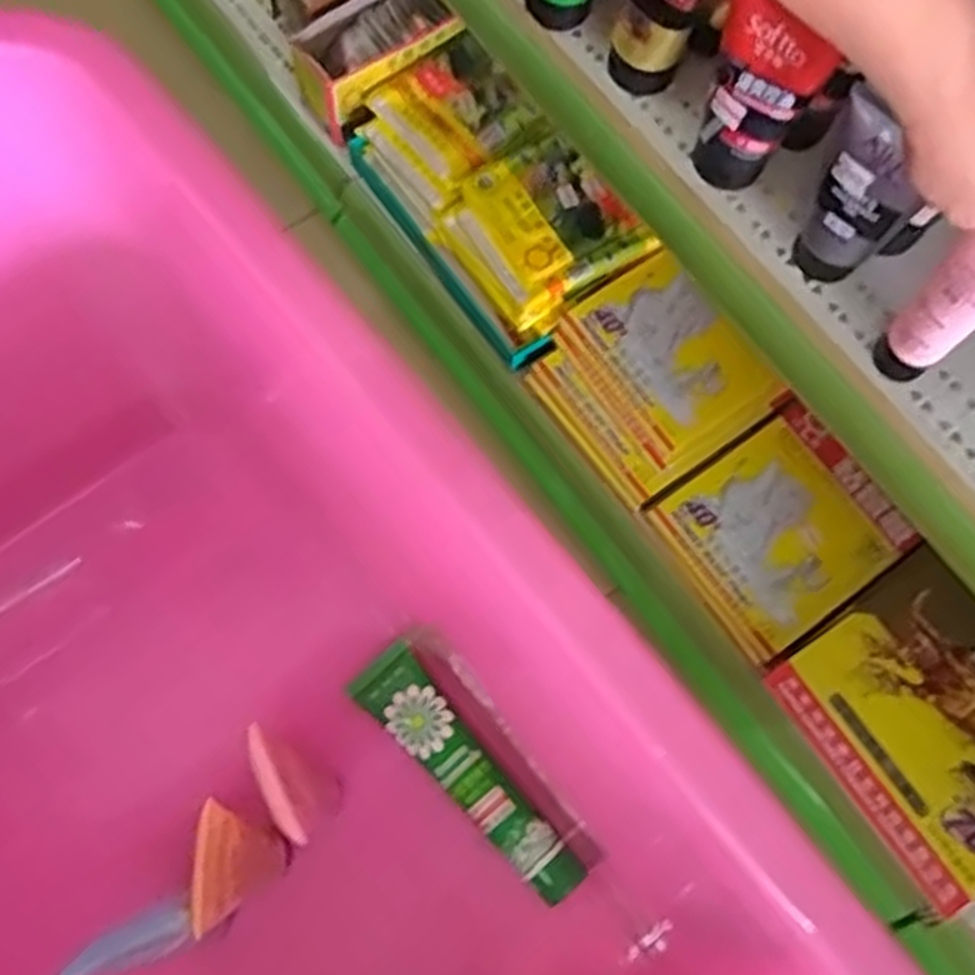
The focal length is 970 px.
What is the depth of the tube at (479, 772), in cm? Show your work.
Edge pixels: (370, 662), (581, 883)
Physical span ≈ 16.7 cm
Span in pixels = √((581 - 370)² + (883 - 662)²) = 306 px
Depth = focal length × physical span / span in pixels = 970 × 16.7 / 306 = 52.9 cm
